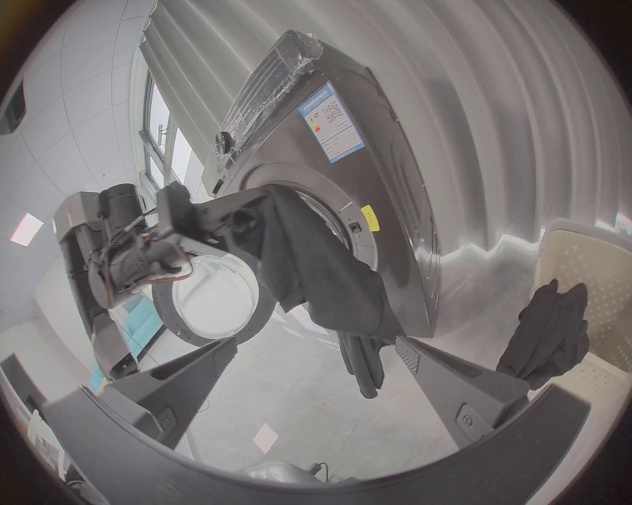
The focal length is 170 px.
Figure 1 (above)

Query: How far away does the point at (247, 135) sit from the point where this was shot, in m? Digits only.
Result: 0.305
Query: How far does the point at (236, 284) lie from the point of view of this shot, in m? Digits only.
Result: 0.570
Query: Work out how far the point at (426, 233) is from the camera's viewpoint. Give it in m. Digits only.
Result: 0.439
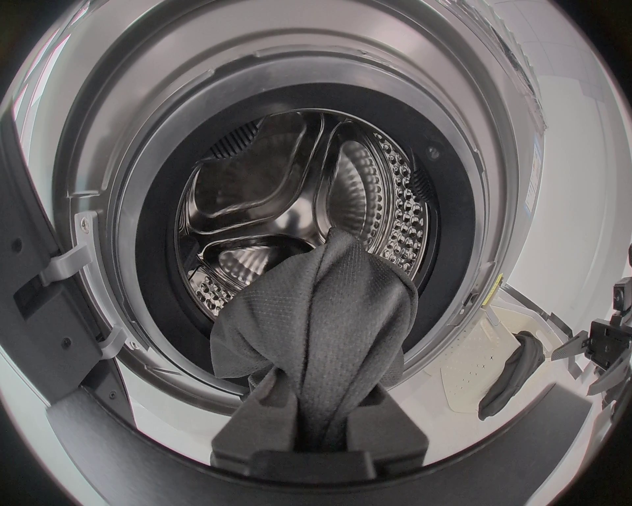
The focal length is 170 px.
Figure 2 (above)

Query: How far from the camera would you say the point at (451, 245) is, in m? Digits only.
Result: 0.157
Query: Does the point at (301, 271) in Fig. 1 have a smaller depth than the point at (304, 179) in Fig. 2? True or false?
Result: true
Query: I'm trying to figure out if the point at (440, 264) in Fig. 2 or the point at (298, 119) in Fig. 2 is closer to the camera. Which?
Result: point at (440, 264) in Fig. 2
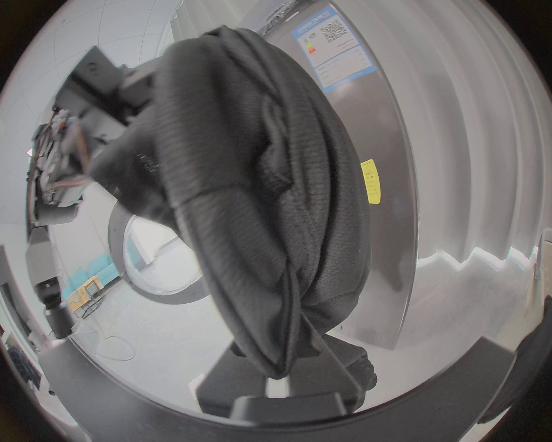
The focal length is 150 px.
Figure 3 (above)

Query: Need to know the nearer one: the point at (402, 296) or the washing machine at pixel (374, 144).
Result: washing machine at pixel (374, 144)
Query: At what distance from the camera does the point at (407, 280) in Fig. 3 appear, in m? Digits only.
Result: 0.177
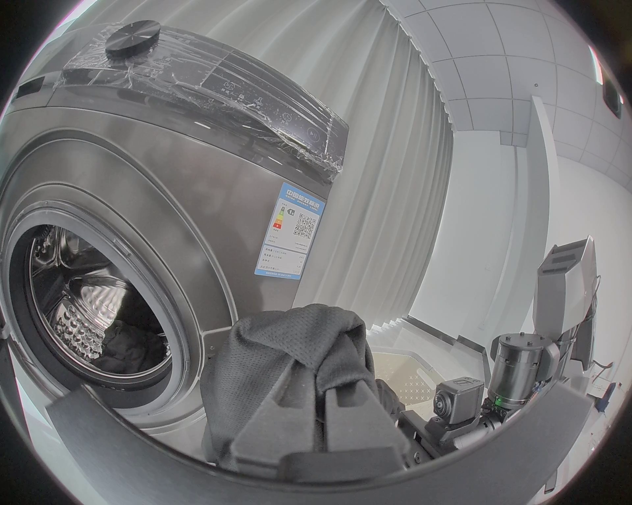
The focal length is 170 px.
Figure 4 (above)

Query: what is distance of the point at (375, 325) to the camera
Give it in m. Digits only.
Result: 1.583
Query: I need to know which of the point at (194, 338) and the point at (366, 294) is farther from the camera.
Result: point at (366, 294)
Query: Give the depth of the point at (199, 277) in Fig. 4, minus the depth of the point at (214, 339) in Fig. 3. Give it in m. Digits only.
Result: -0.375
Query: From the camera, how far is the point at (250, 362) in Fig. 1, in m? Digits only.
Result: 0.827
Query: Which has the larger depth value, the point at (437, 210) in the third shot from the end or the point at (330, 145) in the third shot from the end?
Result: point at (330, 145) in the third shot from the end
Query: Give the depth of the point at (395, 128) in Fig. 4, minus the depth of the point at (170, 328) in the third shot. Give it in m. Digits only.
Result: 0.281
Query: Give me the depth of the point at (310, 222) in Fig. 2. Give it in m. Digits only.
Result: 0.379
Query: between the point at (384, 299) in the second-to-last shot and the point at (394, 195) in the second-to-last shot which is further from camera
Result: point at (384, 299) in the second-to-last shot
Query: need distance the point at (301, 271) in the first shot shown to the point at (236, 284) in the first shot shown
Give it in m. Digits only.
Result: 0.498
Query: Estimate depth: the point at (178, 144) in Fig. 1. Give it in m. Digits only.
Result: 1.509
